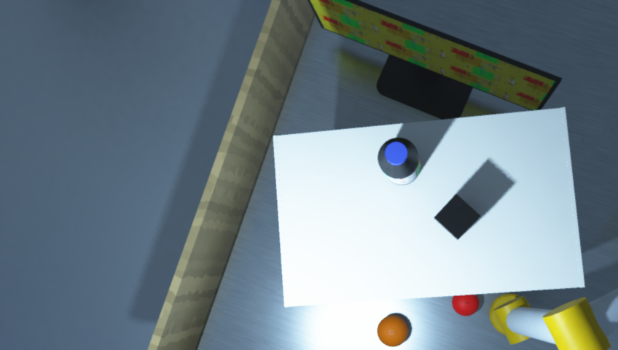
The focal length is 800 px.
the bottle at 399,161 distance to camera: 108 cm
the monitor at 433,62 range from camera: 177 cm
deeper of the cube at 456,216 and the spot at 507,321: the spot at 507,321
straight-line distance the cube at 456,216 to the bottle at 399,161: 16 cm
